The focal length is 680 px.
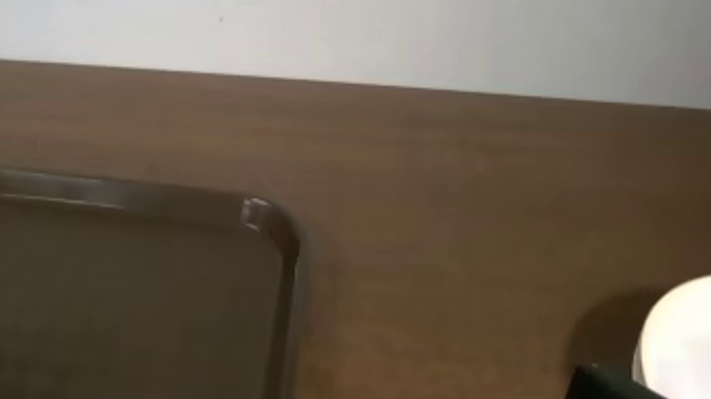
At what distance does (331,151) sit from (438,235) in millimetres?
117

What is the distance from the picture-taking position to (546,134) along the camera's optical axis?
0.59m

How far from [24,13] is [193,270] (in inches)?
14.62

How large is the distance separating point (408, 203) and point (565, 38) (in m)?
0.26

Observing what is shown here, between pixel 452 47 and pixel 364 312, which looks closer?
pixel 364 312

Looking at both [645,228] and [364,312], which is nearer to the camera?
[364,312]

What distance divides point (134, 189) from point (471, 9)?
1.134 feet

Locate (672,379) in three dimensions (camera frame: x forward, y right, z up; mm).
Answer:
(359, 147, -84)

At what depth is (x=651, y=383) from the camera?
33.5cm

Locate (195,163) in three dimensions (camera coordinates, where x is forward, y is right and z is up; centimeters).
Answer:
(48.1, -11.6, 2.6)

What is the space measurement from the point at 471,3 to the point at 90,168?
1.173ft

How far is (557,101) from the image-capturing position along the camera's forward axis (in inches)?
25.67

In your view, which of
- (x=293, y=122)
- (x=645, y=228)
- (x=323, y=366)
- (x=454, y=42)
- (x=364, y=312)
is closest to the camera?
(x=323, y=366)

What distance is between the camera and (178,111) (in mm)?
546

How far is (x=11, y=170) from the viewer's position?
1.390ft

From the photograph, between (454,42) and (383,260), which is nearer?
(383,260)

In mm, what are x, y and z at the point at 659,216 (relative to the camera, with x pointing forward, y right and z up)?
(502, 202, -9)

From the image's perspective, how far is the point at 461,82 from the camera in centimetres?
64.9

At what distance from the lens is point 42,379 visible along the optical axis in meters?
0.30

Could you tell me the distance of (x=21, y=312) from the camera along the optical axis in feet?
1.10

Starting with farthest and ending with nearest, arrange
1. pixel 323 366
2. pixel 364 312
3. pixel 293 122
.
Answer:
1. pixel 293 122
2. pixel 364 312
3. pixel 323 366

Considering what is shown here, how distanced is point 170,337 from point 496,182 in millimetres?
273

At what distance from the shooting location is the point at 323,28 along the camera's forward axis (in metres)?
0.61
